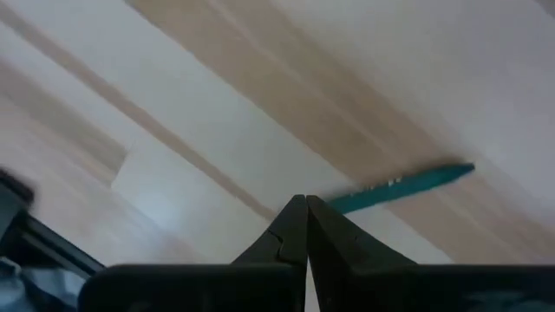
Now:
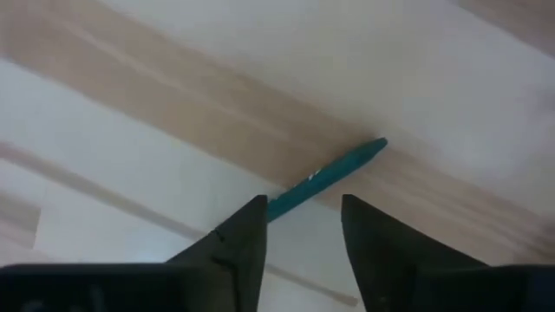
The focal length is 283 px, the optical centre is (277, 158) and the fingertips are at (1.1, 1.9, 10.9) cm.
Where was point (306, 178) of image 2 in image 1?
[385, 183]
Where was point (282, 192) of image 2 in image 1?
[356, 191]
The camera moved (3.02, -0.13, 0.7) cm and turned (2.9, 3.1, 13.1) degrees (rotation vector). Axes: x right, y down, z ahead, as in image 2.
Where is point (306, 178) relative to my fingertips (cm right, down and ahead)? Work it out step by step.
Match in image 1: (385, 183)
Lens distortion: small
Corrected for the turn = (385, 183) rotated by (-2.9, -3.1, -13.1) degrees = (373, 174)
Disparity in x = 373 − 306 = 67 px
Pixels from centre = 373 − 277 = 96 px
Depth = (focal length × move right − pixels from centre × move ahead) ÷ disparity = (283 × 3.02 − 96 × 0.7) ÷ 67 = (854.66 − 67.2) ÷ 67 = 787.46 ÷ 67 = 11.8 cm
Right of the camera = (x − centre x) × depth ÷ focal length = (306 − 277) × 11.8 ÷ 283 = 1.2 cm
Down from the camera = (y − centre y) × depth ÷ focal length = (178 − 158) × 11.8 ÷ 283 = 0.8 cm
From the fingertips = (right, down, depth) − fingertips = (1.2, 0.8, 11.8) − (1.1, 1.9, 10.9) = (0.1, -1.1, 0.9) cm
If I closed now, would that point be between the fingertips? maybe
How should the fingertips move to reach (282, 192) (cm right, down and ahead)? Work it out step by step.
Match in image 1: (356, 191)
Lens distortion: small
Corrected for the turn = (356, 191) rotated by (-2.9, -3.1, -13.1) degrees = (347, 188)
Disparity in x = 347 − 282 = 65 px
Pixels from centre = 347 − 277 = 70 px
Depth = (focal length × move right − pixels from centre × move ahead) ÷ disparity = (283 × 3.02 − 70 × 0.7) ÷ 65 = (854.66 − 49) ÷ 65 = 805.66 ÷ 65 = 12.4 cm
Right of the camera = (x − centre x) × depth ÷ focal length = (282 − 277) × 12.4 ÷ 283 = 0.2 cm
Down from the camera = (y − centre y) × depth ÷ focal length = (192 − 158) × 12.4 ÷ 283 = 1.5 cm
From the fingertips = (right, down, depth) − fingertips = (0.2, 1.5, 12.4) − (1.1, 1.9, 10.9) = (-0.9, -0.4, 1.5) cm
If I closed now, would that point be between the fingertips? no
